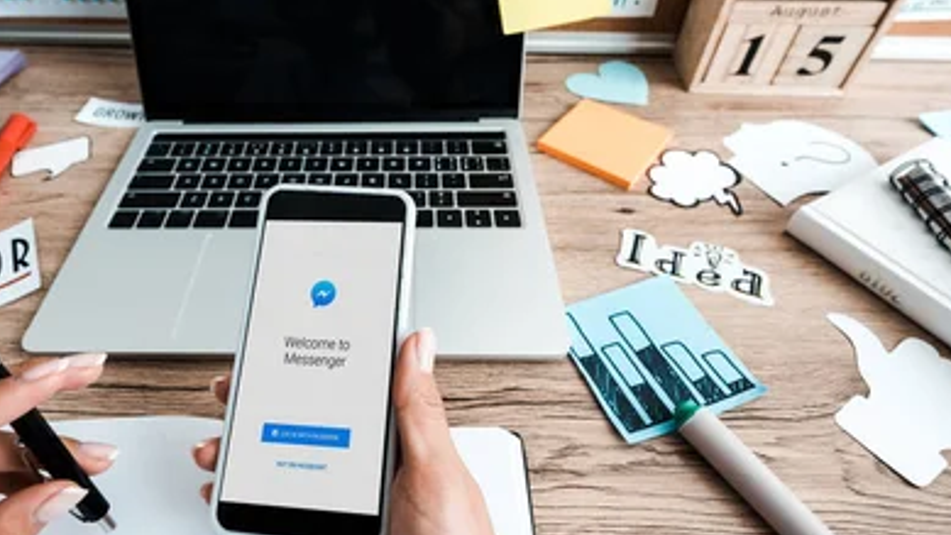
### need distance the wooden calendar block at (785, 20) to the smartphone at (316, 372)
38.4 centimeters.

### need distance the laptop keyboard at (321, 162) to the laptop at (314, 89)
5.6 centimeters.

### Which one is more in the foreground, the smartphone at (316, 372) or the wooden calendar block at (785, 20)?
The smartphone.

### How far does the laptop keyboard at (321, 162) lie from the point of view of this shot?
43.9 centimeters.

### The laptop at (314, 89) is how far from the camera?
46.3 centimeters.

